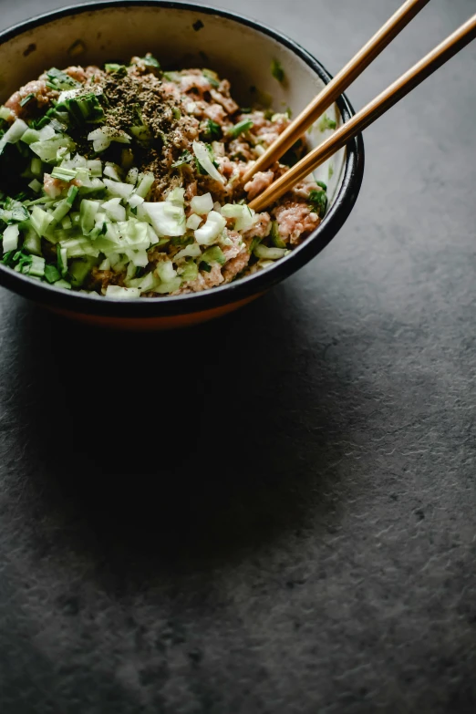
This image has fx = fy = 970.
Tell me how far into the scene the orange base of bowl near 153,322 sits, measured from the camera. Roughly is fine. 17 in or so.
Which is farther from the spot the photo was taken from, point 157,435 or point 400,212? It's point 400,212.
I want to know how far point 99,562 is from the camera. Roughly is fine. Close to 18 in.
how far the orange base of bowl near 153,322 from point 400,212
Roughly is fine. About 8 in, straight-line.
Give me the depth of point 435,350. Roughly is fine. Approximately 21 in.
